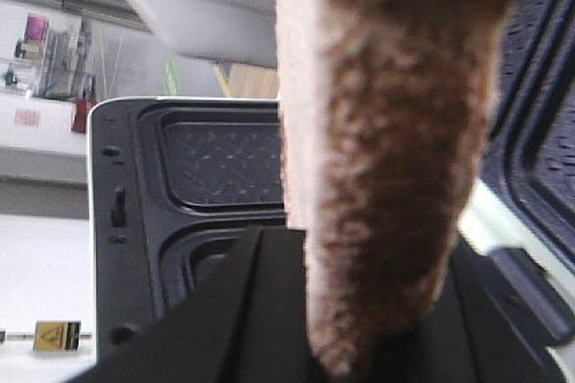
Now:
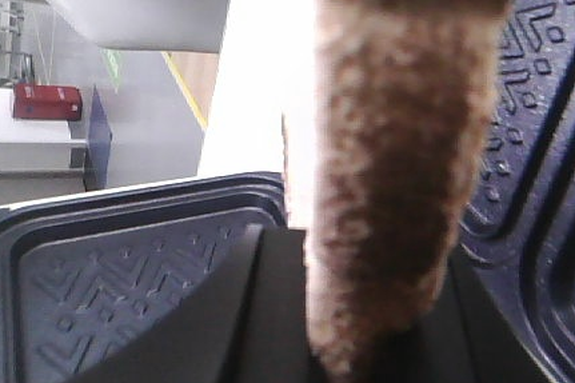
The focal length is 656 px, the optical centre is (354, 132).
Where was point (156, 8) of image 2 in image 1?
[228, 25]
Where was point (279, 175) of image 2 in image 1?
hidden
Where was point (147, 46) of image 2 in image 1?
[216, 57]
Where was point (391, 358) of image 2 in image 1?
on the gripper
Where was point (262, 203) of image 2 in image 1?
hidden
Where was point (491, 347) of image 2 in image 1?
on the gripper
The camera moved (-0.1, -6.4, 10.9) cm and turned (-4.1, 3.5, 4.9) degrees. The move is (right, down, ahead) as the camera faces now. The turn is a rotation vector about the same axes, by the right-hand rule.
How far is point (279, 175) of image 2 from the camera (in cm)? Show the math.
Same point in image 1: hidden, so can't triangulate
Depth by eye ≈ 31.3 cm
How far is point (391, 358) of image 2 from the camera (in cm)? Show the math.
Same point in image 1: it moves with the camera, so can't triangulate
Depth by eye ≈ 8.3 cm
